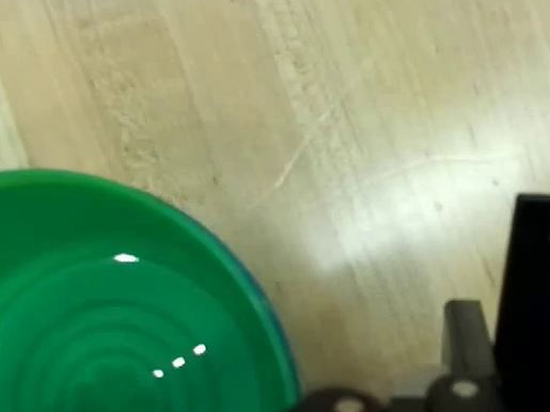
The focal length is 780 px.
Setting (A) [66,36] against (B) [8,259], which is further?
(A) [66,36]

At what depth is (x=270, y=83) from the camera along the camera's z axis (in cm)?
23.5

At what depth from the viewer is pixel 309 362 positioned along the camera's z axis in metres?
0.225

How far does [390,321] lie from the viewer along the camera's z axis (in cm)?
22.0

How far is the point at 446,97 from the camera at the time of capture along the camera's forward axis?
0.222 m

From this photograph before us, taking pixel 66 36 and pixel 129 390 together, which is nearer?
pixel 129 390

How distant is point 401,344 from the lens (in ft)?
0.718

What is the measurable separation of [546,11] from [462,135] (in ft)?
0.137

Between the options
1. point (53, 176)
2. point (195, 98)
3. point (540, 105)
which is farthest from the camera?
point (195, 98)

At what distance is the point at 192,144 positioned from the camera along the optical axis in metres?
0.240

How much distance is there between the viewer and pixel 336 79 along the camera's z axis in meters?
0.231

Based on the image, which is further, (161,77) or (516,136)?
(161,77)

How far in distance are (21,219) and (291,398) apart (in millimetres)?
86

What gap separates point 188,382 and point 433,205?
0.085 m

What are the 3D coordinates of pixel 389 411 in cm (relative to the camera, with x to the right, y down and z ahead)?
(1.8, 3.3, 12.4)

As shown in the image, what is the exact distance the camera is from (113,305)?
227 mm

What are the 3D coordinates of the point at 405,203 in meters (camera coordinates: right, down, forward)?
(0.037, -0.001, 0.222)

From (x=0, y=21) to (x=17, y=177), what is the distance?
0.266ft

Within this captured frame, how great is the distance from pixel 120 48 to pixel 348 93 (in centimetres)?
7.0

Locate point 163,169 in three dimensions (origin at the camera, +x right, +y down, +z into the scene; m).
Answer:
(-0.032, -0.011, 0.241)

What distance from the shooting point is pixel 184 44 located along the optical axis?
0.243 metres

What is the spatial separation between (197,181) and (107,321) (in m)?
0.048

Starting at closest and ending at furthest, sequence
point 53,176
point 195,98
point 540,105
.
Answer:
point 53,176
point 540,105
point 195,98
